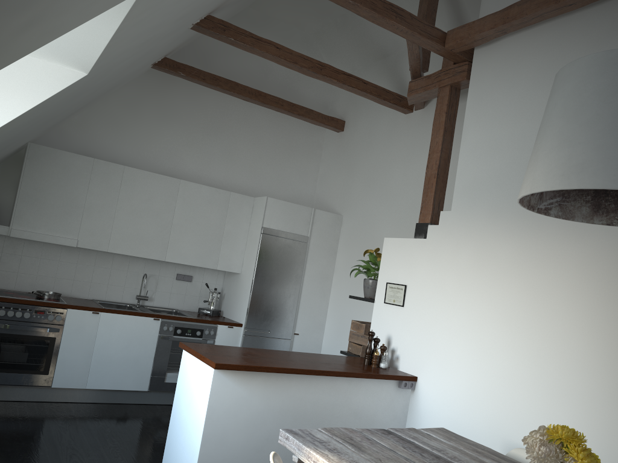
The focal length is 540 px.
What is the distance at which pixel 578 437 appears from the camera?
186cm

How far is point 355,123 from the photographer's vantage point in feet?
22.1

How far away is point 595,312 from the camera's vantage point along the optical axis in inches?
120

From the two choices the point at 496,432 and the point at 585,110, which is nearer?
the point at 585,110

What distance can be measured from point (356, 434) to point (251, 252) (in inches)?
140

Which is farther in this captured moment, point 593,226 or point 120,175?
point 120,175

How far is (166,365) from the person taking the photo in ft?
17.9

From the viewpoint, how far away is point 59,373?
16.3 ft

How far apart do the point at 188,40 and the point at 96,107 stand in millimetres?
1239

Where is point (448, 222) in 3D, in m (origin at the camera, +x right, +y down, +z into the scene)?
(1.09, -0.07, 4.16)

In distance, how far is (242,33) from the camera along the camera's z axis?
478 cm

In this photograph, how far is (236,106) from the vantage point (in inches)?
262

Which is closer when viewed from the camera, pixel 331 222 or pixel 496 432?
pixel 496 432

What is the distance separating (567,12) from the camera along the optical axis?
3.45 metres

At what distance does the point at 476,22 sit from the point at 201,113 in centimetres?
353

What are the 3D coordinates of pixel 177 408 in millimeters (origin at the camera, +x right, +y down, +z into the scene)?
(-916, 1236, 3735)

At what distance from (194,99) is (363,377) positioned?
404 cm

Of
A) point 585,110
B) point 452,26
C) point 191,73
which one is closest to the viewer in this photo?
point 585,110

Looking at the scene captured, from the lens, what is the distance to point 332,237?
21.4 ft

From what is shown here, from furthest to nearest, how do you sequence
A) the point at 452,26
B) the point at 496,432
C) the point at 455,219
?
1. the point at 452,26
2. the point at 455,219
3. the point at 496,432

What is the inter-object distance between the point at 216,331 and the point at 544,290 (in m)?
3.51

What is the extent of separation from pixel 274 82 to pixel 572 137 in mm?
5509

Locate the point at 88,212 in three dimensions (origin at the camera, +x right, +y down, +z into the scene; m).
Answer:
(-2.20, -0.19, 5.35)
